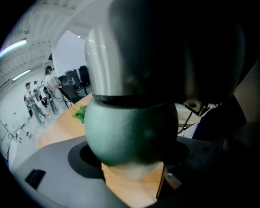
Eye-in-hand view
- Estimate how far from the lens the spot at <140, 57> is.
- Around 1.3 inches.
